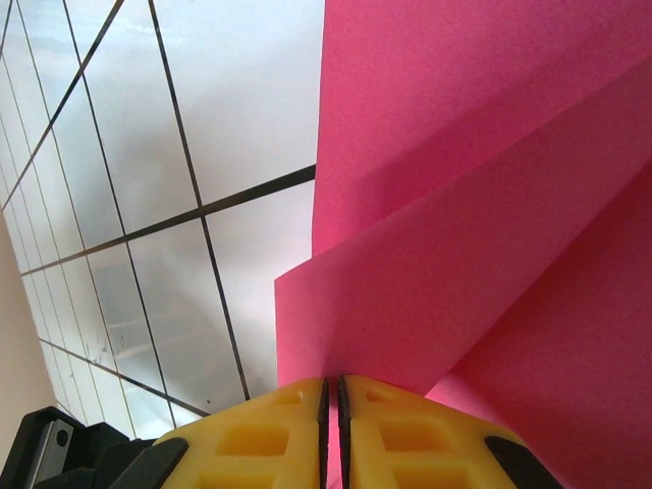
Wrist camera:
need distance pixel (432, 226) to pixel (565, 198)
Give it in centimetres. Roughly is fine. Say it as you would aloud.
Two centimetres
Find the depth of pixel (497, 307). Give it in centimetres. Roughly is fine. Say it as you would aloud.
Eight centimetres
delta depth pixel (29, 259) vs pixel (201, 255)? Give it in centimetres. Roughly is fine. Say it as you would aloud.
Thirty-four centimetres
Give me the depth of pixel (333, 367). Give it in centimetres. Roughly is fine. Say it as you would aloud.
Nine centimetres
